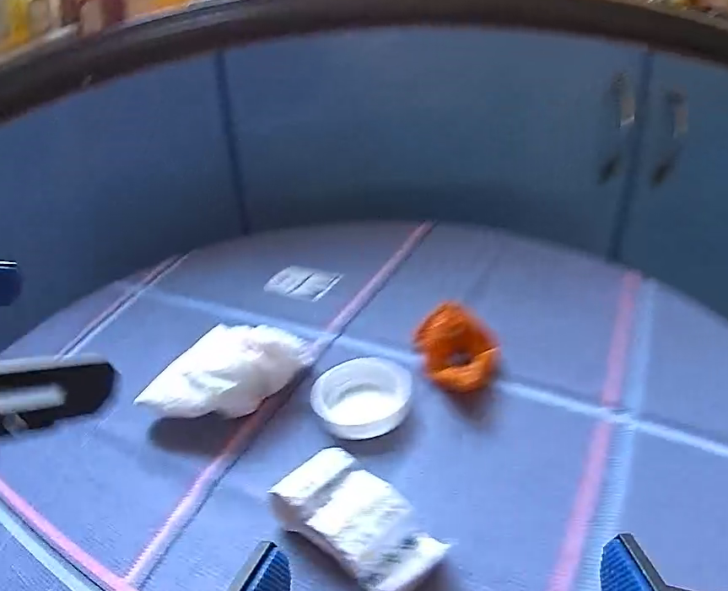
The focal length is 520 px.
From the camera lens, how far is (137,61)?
1.192 ft

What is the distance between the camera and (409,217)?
1.550 ft

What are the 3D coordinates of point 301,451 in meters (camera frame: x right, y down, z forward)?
(-0.027, 0.065, 0.212)

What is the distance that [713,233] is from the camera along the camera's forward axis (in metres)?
0.51

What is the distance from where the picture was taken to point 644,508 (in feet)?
0.55

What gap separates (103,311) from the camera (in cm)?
32.7

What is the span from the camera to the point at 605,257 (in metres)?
0.52

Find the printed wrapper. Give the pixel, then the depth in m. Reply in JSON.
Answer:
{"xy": [360, 519], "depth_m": 0.163}

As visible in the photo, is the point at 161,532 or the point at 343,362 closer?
the point at 161,532

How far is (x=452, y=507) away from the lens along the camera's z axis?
0.595 feet

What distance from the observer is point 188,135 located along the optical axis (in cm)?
40.3

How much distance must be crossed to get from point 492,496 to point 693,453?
9.6 centimetres

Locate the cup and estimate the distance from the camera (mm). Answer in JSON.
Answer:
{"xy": [360, 398], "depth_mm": 230}

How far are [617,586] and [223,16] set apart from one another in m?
0.43

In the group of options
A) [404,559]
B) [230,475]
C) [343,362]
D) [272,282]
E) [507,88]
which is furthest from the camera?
[507,88]

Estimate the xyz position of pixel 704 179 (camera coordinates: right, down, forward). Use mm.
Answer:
(358, -148, 470)

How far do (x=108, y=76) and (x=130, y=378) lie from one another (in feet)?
0.86

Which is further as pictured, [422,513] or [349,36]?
[349,36]

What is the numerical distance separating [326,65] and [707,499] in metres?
0.39
